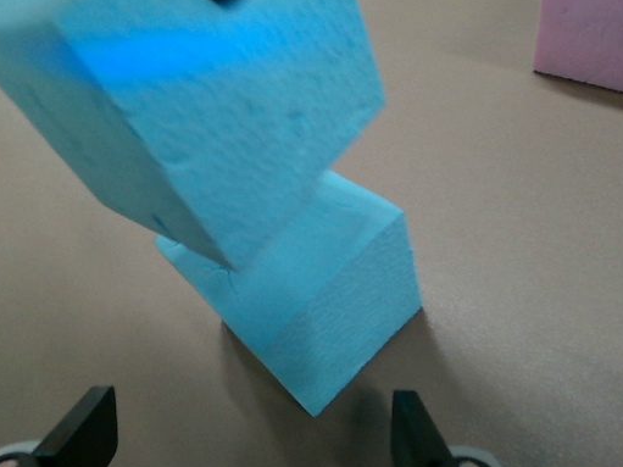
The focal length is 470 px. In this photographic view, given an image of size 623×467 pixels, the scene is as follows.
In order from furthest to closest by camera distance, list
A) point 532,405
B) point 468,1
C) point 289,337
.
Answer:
point 468,1, point 532,405, point 289,337

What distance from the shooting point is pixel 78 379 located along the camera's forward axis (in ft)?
0.681

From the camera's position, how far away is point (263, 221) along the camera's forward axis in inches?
4.22

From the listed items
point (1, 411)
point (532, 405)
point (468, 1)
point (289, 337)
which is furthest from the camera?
point (468, 1)

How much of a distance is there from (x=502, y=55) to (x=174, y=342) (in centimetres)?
23.2

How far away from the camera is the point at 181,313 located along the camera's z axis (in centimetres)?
21.5

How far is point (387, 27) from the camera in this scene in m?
0.315

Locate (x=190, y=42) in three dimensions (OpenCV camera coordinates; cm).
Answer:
(-2.1, -3.4, 8.2)

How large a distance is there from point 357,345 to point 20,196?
0.266 meters

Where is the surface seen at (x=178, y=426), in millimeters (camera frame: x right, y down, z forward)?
(-52, 75, 182)

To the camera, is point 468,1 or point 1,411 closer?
point 1,411

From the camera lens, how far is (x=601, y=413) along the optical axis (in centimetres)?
15.0

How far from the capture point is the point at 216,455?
17.2 centimetres

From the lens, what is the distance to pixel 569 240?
0.619 ft

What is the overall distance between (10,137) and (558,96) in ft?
1.270

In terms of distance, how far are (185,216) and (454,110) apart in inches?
7.60

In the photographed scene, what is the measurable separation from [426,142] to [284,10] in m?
0.163

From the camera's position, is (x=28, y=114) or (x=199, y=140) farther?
(x=28, y=114)

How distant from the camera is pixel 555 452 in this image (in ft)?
0.482

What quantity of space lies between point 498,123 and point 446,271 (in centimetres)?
9.0

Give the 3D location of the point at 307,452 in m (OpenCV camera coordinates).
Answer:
(-0.001, 0.077, 0.165)

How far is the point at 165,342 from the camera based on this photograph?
20.8 centimetres

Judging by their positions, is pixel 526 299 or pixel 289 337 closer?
pixel 289 337
